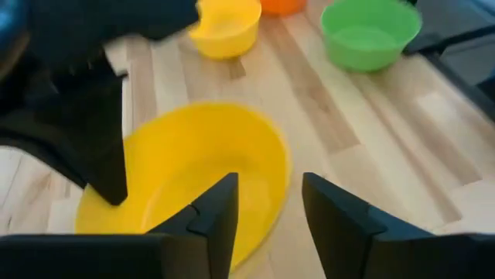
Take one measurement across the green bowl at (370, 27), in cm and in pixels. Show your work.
Physical span: about 11.1 cm
Edge pixels: (324, 36), (414, 36)
Span in the image = 414 - 324 = 90 px
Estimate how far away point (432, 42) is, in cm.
34.4
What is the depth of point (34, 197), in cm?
29.3
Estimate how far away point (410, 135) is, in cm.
27.9
